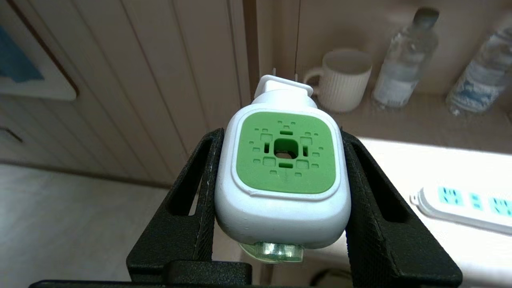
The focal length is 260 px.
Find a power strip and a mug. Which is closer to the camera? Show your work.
Power strip: pixel (464, 202), depth: about 37.3 cm
Mug: pixel (344, 86), depth: about 48.1 cm
Depths: 37.3 < 48.1
Answer: power strip
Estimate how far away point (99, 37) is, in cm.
68.2
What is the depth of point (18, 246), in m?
1.25
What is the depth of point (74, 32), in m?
0.69
